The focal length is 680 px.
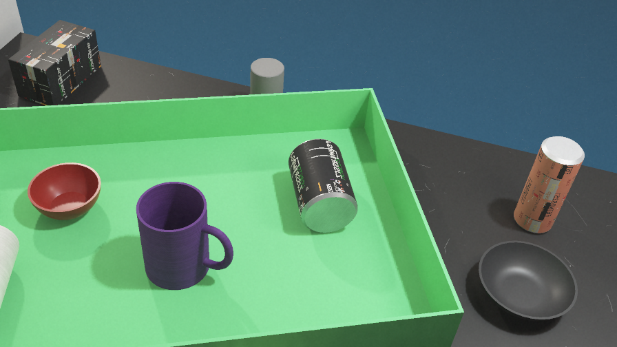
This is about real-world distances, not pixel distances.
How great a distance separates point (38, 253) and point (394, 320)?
442 mm

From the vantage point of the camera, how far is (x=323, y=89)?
99.17 inches

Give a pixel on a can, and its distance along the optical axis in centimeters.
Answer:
(322,186), 85.0 centimeters

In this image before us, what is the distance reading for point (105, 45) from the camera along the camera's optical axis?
2.624 meters

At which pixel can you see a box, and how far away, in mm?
[55, 63], 1009 mm

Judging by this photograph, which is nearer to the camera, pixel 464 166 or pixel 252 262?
pixel 252 262

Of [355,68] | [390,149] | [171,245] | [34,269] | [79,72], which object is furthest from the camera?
[355,68]

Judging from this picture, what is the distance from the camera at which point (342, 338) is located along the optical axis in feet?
2.361

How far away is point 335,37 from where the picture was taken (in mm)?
2780

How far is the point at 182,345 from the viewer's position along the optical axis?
67.5 cm

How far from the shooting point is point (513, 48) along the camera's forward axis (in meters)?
2.813

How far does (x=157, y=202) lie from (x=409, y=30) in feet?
7.328

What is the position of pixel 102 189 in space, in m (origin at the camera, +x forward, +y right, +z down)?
(0.920, -0.279, 0.022)

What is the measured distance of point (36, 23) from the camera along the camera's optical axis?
2.701 m

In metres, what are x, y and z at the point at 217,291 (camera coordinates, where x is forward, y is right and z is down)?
(0.812, -0.109, 0.141)

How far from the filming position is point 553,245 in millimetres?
907

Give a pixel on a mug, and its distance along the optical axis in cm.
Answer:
(180, 247), 75.8 cm

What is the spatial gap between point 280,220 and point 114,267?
8.60 inches

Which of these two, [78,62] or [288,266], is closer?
[288,266]

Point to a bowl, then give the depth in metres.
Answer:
[65,191], 0.906 metres

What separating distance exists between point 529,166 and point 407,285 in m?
0.315
